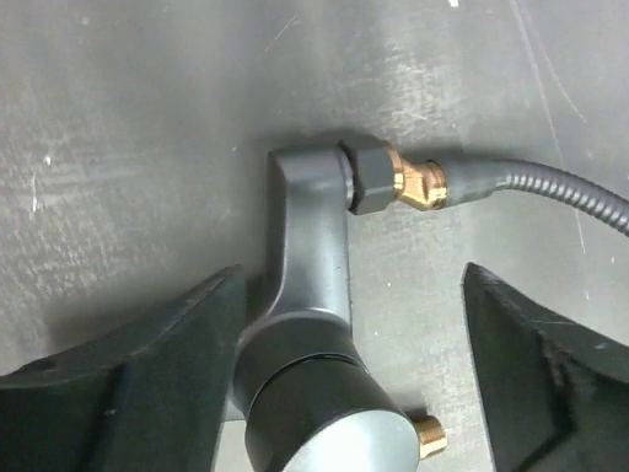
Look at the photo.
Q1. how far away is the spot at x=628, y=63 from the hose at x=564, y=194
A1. 7.2 cm

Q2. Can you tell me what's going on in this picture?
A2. Two dark gripper fingers reach in on either side of a dark grey fitting with brass-coloured parts and a ribbed hose attached, lying on a scuffed surface.

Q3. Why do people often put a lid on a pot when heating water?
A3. A lid keeps heat and steam in, so the water boils sooner.

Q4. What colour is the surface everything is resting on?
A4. The surface is grey.

